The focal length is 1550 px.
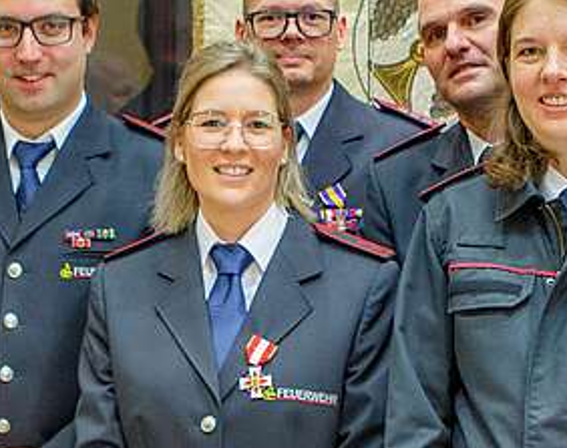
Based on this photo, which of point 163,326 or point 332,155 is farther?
point 332,155

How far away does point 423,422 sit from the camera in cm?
225

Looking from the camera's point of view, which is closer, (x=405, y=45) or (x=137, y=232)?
(x=137, y=232)

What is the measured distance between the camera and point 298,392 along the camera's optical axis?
236cm

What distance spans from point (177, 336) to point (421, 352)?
1.26 feet

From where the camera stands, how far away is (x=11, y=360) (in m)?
2.68

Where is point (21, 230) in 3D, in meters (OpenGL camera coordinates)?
(-0.46, -0.01, -2.71)

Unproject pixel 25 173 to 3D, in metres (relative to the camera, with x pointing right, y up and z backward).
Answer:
(-0.46, 0.09, -2.78)

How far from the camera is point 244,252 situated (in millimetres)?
2461

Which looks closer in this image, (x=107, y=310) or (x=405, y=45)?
(x=107, y=310)

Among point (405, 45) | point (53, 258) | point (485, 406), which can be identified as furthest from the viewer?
point (405, 45)

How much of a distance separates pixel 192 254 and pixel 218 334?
0.14m

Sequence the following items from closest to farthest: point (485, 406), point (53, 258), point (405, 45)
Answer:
point (485, 406), point (53, 258), point (405, 45)

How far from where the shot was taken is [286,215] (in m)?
2.50

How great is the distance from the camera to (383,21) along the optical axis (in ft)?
11.0

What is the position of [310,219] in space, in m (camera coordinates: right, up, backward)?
(0.04, 0.01, -2.53)

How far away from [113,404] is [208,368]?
18 centimetres

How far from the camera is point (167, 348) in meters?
2.41

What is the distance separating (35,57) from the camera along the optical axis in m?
2.71

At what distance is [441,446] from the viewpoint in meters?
2.27

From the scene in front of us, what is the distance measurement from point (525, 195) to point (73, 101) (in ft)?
3.03

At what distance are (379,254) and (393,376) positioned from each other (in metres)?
0.25

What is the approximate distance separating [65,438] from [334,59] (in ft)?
3.03
